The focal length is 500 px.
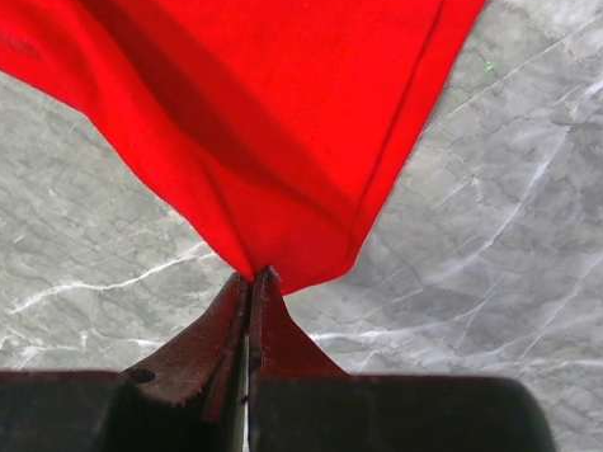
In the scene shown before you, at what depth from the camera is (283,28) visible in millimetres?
141

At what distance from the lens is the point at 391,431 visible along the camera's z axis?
0.105 ft

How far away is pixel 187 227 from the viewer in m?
0.179

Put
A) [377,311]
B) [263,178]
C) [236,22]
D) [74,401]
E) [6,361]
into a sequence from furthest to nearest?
[6,361]
[377,311]
[263,178]
[236,22]
[74,401]

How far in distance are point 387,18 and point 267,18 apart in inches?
1.31

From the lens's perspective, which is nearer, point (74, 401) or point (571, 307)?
point (74, 401)

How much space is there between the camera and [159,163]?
0.160 m

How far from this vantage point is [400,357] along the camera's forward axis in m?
0.195

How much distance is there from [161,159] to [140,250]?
45 millimetres

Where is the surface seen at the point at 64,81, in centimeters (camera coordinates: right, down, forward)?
(-7.6, -4.6, 15.4)

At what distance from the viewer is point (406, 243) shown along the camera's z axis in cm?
17.0

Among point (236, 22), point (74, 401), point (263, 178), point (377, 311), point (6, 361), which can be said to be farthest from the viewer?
point (6, 361)

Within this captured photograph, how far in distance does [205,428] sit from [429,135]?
0.121 meters

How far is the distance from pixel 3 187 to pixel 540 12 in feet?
0.613

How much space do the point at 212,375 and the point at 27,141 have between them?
0.455 ft

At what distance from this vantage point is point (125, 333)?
0.210 meters

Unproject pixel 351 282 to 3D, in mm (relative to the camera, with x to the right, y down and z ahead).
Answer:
(17, 20, 181)

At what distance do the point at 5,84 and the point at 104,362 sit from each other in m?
0.125

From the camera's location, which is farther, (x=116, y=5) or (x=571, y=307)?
(x=571, y=307)

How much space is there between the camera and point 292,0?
0.449 ft

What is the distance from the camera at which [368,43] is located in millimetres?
140

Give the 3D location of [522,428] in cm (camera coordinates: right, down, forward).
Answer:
(1.4, 1.3, 3.3)

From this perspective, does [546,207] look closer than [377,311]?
Yes
